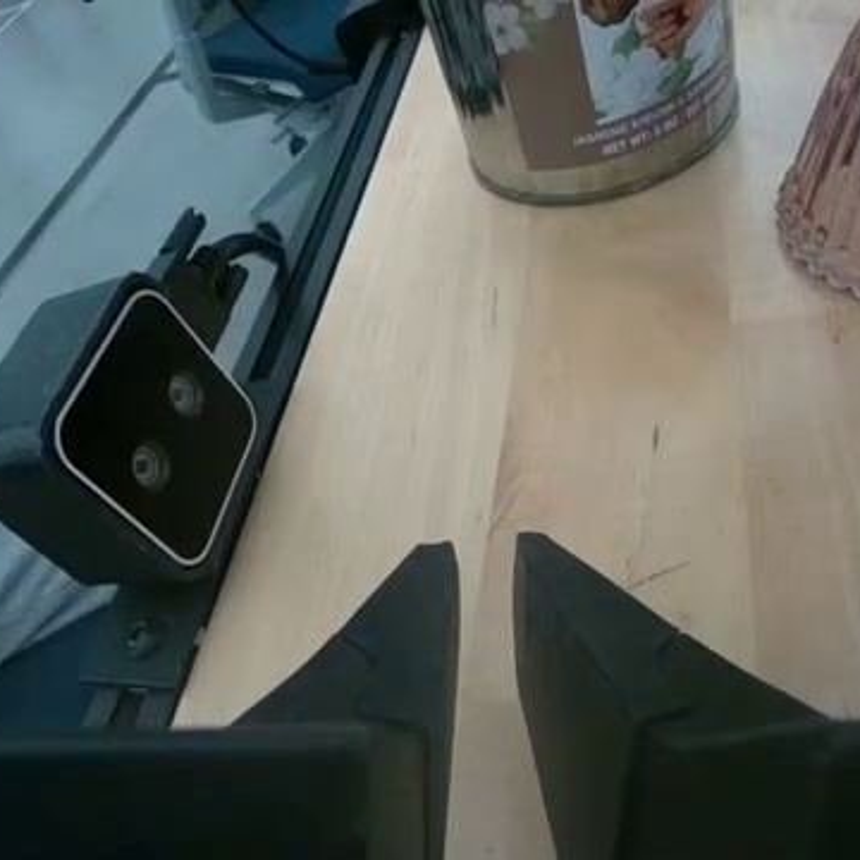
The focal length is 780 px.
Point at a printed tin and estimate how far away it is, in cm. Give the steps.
Position in the image: (591, 99)
Edges: (455, 102), (736, 102)
Span in pixels = 736 - 455 = 281 px
Physical span: about 7.4 cm
Distance = focal length * physical span / span in pixels = 780 * 7.4 / 281 = 20.5 cm
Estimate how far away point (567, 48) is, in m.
0.18
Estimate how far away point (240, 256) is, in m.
0.21
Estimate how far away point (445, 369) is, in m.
0.18
